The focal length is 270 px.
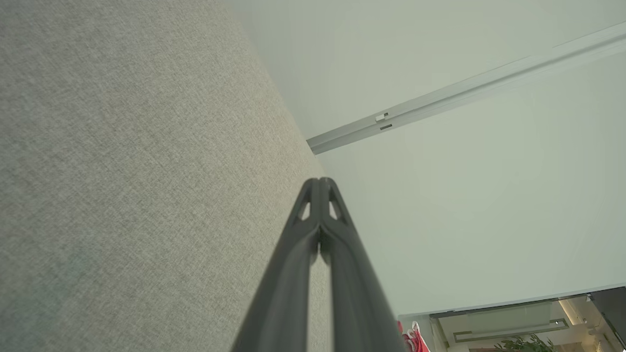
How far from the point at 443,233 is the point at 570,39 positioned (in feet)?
2.19

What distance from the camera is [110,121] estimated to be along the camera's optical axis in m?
0.16

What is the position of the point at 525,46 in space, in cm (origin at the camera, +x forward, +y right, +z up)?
(59.5, 49.9, 30.5)

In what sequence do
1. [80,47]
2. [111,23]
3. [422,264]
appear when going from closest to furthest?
1. [80,47]
2. [111,23]
3. [422,264]

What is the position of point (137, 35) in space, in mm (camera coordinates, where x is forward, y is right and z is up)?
(197, -137, 110)

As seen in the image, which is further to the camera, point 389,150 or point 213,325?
point 389,150

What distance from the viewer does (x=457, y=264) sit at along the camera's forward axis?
1.04 meters

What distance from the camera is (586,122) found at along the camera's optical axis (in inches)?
26.53

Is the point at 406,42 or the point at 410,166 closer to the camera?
the point at 406,42

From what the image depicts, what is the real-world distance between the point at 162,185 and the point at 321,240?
0.15m

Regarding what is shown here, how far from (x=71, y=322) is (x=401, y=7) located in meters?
0.73

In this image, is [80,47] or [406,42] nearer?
[80,47]

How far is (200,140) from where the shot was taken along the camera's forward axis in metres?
0.23

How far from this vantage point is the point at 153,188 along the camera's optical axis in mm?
176

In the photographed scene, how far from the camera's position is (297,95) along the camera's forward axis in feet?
2.44

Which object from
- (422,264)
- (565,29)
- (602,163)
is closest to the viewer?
(565,29)

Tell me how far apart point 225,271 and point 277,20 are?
0.63m

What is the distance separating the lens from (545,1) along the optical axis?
538 millimetres

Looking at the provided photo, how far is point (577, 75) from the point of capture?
616mm

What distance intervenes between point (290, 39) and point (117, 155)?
607 mm

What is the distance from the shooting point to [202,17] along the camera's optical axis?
285mm

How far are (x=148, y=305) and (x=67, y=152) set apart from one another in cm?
10.0

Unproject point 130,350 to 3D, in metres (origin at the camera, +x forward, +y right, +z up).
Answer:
(0.143, -0.103, -0.099)
